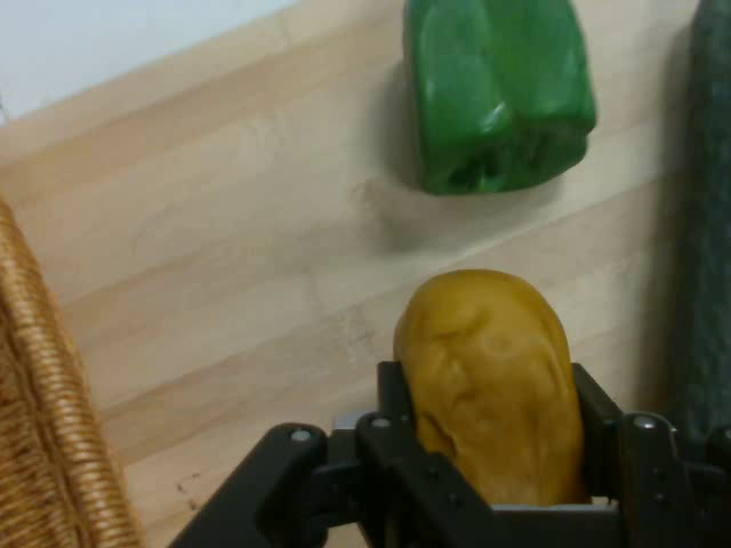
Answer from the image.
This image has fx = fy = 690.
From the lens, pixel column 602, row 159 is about 11.5 inches away.
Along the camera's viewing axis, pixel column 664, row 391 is 10.6 inches out.
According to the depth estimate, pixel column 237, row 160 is 12.0 inches from the camera.
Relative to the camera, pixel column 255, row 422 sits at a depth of 10.9 inches.
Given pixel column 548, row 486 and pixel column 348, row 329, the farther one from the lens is pixel column 348, row 329.
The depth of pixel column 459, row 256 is 11.3 inches.
